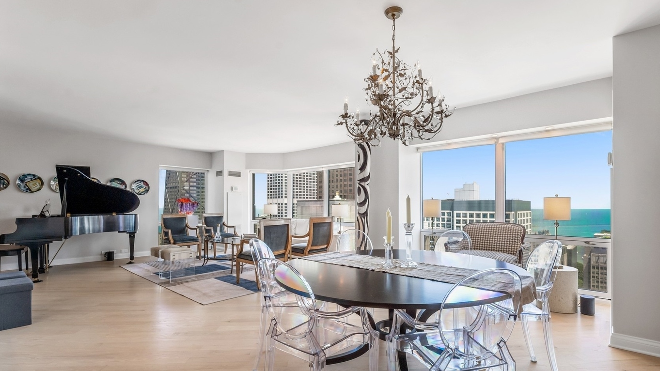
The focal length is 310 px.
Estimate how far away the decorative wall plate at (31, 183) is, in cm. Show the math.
Endpoints: (16, 183), (44, 183)
Real span ≈ 53.5 cm
Apparent span = 44 - 16 = 28 px
Depth = focal length × real span / apparent span = 310 × 53.5 / 28 = 592.3 cm
